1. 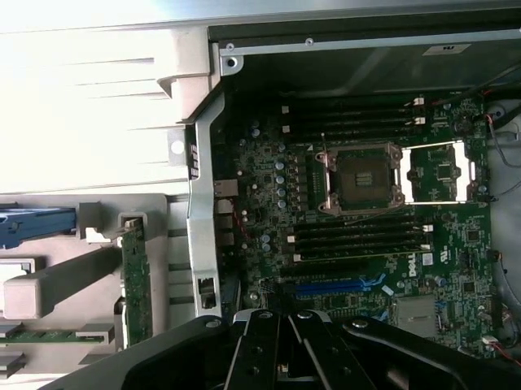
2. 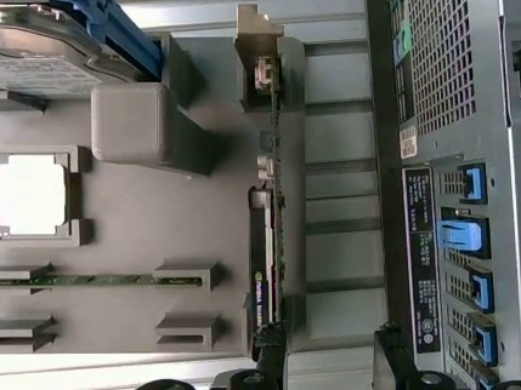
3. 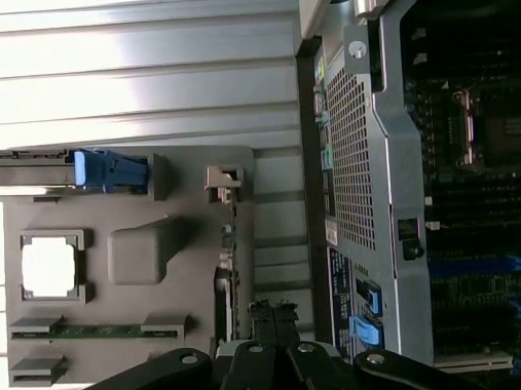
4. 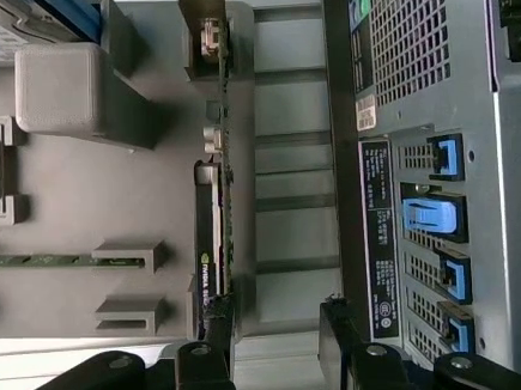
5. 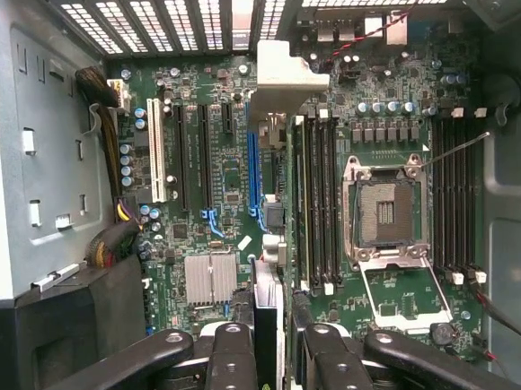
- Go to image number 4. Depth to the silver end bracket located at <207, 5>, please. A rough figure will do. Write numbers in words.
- one hundred eighty-five millimetres
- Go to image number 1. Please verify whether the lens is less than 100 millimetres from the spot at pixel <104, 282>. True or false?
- false
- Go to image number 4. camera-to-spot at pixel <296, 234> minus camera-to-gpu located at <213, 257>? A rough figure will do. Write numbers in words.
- eighty-two millimetres
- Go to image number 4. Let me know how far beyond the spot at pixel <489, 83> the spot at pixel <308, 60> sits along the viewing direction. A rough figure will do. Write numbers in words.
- one hundred sixty-one millimetres
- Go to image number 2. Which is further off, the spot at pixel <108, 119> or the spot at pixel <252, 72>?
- the spot at pixel <252, 72>
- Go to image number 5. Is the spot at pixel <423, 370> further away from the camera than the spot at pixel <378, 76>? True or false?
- false
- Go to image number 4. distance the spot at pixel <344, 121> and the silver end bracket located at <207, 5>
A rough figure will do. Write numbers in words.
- one hundred twenty-four millimetres
